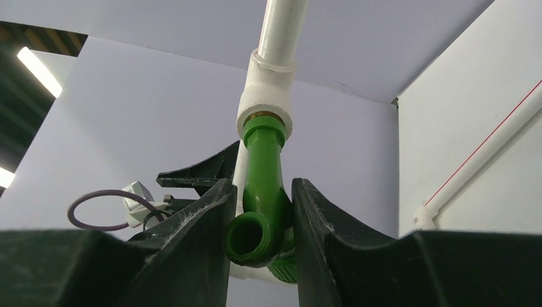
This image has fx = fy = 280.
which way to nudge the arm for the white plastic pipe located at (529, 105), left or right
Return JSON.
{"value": "right"}
